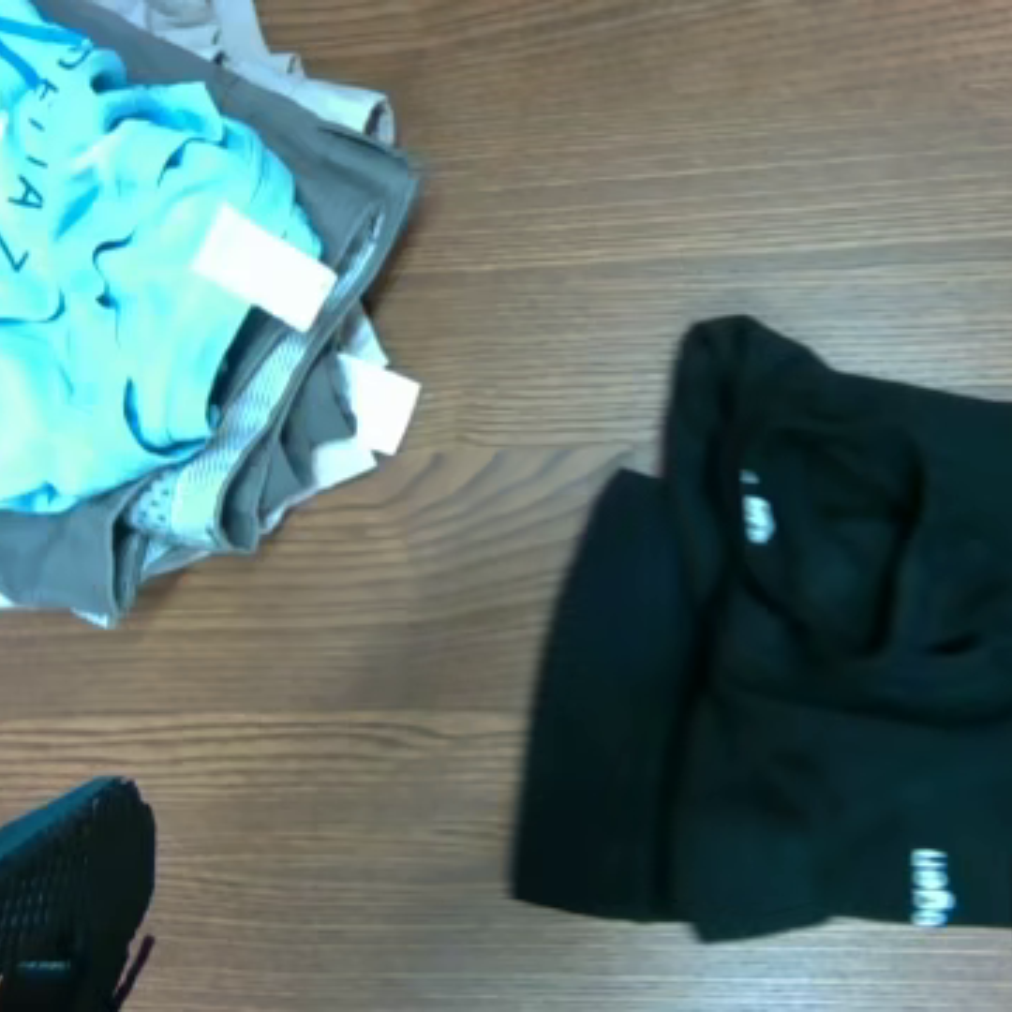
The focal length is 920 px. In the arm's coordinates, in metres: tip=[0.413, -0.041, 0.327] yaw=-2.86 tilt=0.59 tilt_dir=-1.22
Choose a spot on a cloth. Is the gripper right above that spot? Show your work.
Cloth: pixel (945, 608)
Going straight down, the gripper lands at: (616, 673)
Error right in the image ≈ 0.142 m
Error up in the image ≈ 0.030 m
Image right, in the arm's axes = (cos(yaw), sin(yaw)) = (cos(-2.86), sin(-2.86)) = (-0.961, -0.278)
Image up, in the arm's axes = (-sin(yaw), cos(yaw)) = (0.278, -0.961)
Move = error right × image right + error up × image up = 0.142 × (-0.961, -0.278) + 0.030 × (0.278, -0.961) = (-0.128, -0.068) m
Goal = tip + move = (0.413, -0.041) + (-0.128, -0.068) = (0.285, -0.109) m
Length of the move = √((-0.128)² + (-0.068)²) = 0.145 m
Lined up (within 0.02 m)? 0.145 ≥ 0.02, so no
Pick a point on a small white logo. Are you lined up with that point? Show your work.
Small white logo: pixel (934, 900)
Going straight down, the gripper lands at: (616, 673)
Error right in the image ≈ 0.138 m
Error up in the image ≈ -0.095 m
Image right, in the arm's axes = (cos(yaw), sin(yaw)) = (cos(-2.86), sin(-2.86)) = (-0.961, -0.278)
Image up, in the arm's axes = (-sin(yaw), cos(yaw)) = (0.278, -0.961)
Move = error right × image right + error up × image up = 0.138 × (-0.961, -0.278) + (-0.095) × (0.278, -0.961) = (-0.159, 0.053) m
Goal = tip + move = (0.413, -0.041) + (-0.159, 0.053) = (0.254, 0.012) m
Length of the move = √((-0.159)² + 0.053²) = 0.168 m
Lined up (within 0.02 m)? 0.168 ≥ 0.02, so no
